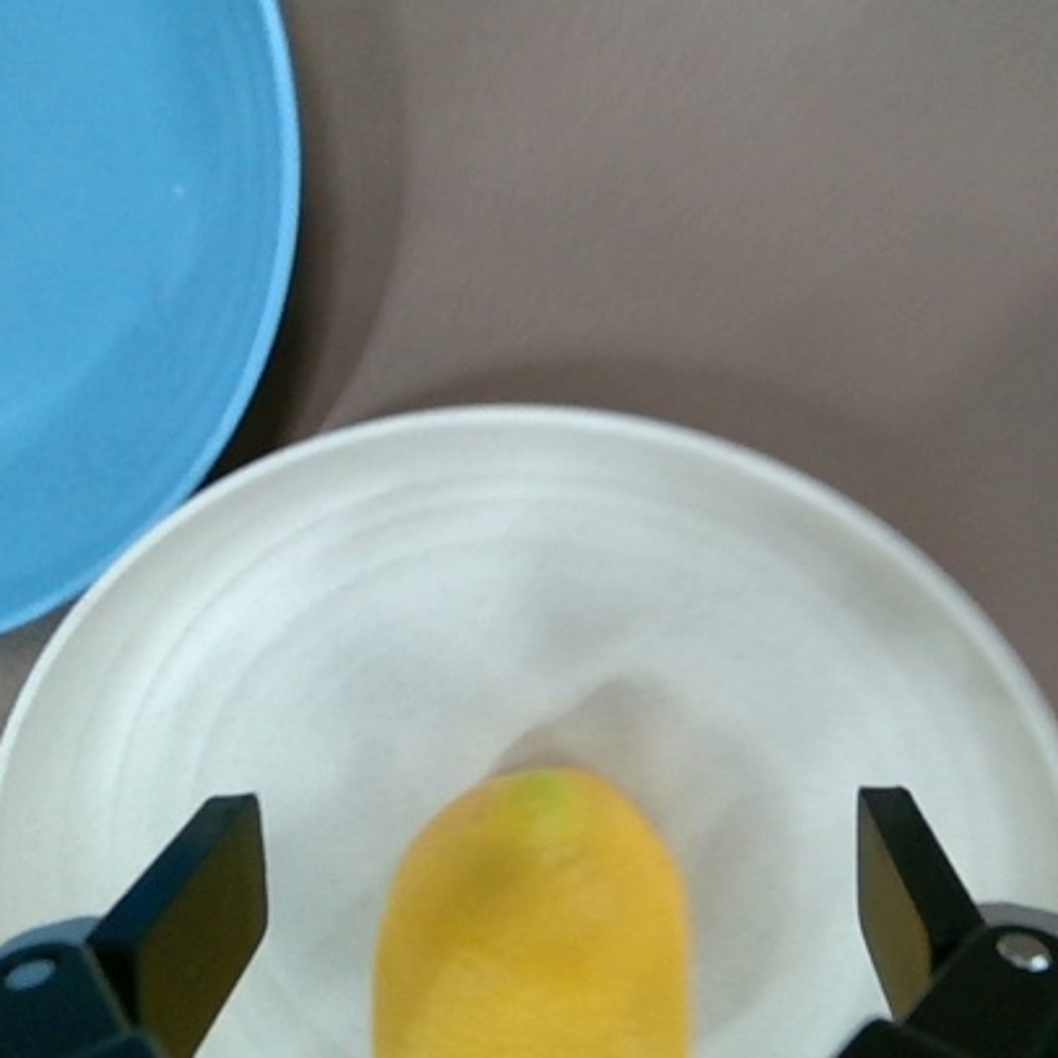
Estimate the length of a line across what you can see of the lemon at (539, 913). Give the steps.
Real size ≈ 5.6 cm
Edges: (386, 913), (687, 913)
Size in pixels = 687 - 386 = 301 px
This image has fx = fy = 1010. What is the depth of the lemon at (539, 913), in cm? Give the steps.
Distance = focal length × real size / size in pixels = 1010 × 5.6 / 301 = 18.8 cm
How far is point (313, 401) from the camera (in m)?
0.213
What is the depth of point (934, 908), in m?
0.115
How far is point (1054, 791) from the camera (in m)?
0.196
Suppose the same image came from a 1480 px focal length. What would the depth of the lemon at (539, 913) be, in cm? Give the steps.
Distance = focal length × real size / size in pixels = 1480 × 5.6 / 301 = 27.5 cm
